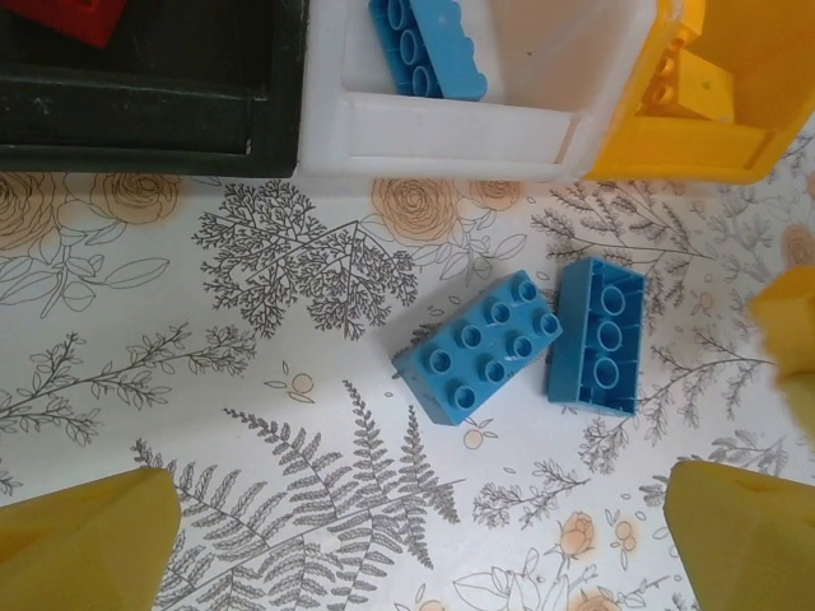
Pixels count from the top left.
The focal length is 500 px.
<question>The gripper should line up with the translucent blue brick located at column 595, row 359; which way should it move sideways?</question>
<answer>right</answer>
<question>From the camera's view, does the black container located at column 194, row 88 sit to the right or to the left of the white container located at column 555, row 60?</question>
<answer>left</answer>
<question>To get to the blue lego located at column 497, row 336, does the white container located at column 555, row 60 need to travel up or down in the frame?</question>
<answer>down</answer>
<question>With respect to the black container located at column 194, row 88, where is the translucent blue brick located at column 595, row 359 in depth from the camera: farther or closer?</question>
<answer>farther</answer>
